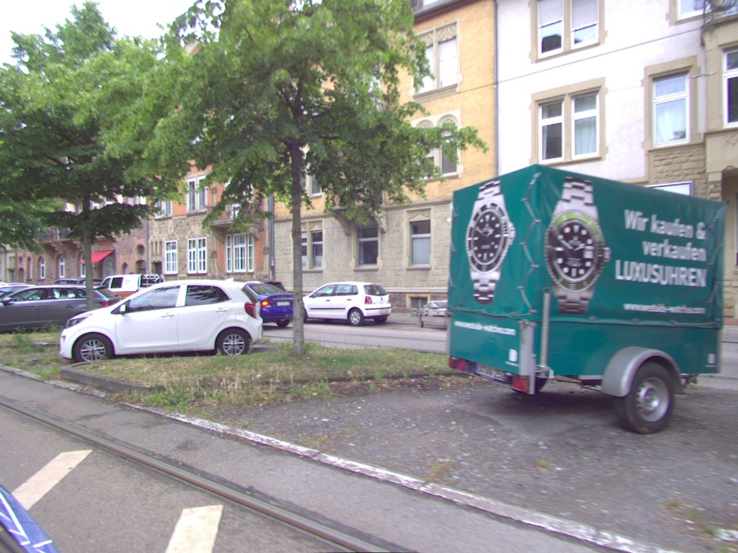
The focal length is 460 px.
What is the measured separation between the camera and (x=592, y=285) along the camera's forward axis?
13.3 ft

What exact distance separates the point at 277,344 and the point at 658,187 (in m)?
7.82

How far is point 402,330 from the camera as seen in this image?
13.9m

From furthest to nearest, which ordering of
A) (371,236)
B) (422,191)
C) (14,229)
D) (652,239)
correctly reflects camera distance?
(371,236), (14,229), (422,191), (652,239)

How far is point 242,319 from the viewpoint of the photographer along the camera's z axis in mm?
8613

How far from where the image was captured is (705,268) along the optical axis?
465 centimetres

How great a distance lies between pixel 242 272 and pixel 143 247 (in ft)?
34.5

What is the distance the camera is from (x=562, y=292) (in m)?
3.92

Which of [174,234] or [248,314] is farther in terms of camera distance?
[174,234]

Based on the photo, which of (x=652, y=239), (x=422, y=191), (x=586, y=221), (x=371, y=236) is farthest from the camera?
(x=371, y=236)

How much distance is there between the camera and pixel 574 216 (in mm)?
4011

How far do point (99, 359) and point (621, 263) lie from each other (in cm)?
813

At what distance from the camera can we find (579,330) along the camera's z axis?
399cm

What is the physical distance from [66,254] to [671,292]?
43.3 meters

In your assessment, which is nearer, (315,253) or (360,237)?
(360,237)

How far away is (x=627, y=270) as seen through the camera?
426 centimetres

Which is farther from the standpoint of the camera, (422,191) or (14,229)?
(14,229)

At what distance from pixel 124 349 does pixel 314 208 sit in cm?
1438

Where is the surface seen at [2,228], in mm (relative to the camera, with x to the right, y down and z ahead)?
(-13449, -1708, 16880)

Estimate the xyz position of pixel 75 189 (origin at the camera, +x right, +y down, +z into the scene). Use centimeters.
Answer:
(-769, -222, 1205)

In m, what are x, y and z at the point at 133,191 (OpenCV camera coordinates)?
(-6.25, -2.22, 12.24)

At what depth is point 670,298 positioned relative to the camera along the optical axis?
4445mm

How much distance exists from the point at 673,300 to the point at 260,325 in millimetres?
6731
